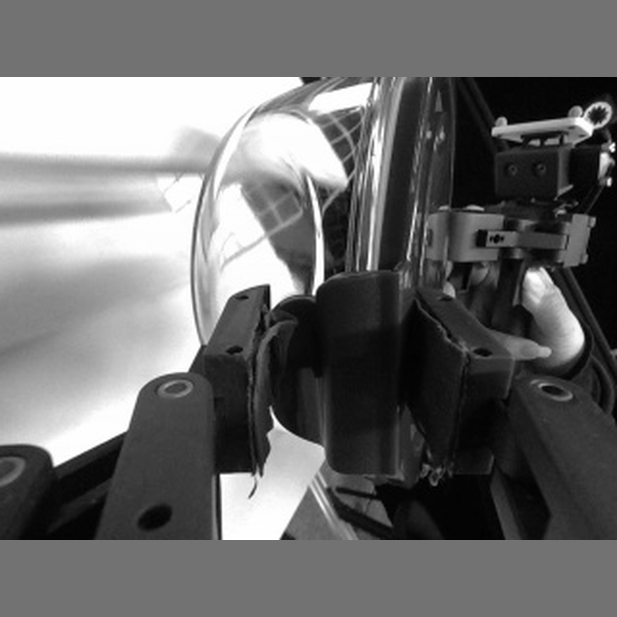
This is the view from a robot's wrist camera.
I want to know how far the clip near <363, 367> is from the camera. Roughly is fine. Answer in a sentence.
The clip near <363, 367> lies at roughly 10 centimeters from the camera.
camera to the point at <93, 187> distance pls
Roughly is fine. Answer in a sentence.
The scene depth at the point at <93, 187> is 36 centimeters.
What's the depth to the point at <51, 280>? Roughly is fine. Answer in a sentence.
The z-distance from the camera to the point at <51, 280> is 29 centimeters.
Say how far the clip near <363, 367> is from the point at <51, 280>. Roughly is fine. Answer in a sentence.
The Euclidean distance from the clip near <363, 367> to the point at <51, 280> measures 28 centimeters.
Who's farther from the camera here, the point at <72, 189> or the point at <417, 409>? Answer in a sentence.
Between the point at <417, 409> and the point at <72, 189>, the one that lies farther from the camera is the point at <72, 189>.
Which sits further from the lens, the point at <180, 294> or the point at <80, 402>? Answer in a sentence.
Of the two, the point at <80, 402> and the point at <180, 294>, the farther is the point at <180, 294>.
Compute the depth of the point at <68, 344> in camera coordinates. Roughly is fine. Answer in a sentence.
The depth of the point at <68, 344> is 30 centimeters.
